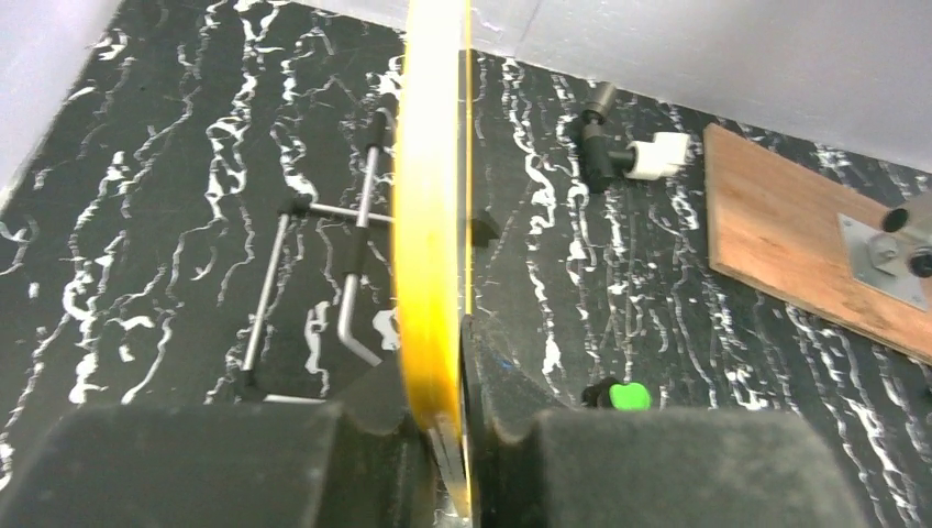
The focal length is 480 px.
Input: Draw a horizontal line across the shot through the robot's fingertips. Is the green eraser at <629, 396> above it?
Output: No.
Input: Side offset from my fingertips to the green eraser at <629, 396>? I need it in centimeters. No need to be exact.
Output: 13 cm to the right.
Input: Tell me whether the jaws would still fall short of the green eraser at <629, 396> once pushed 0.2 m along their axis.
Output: No.
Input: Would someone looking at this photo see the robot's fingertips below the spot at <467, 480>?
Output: No.
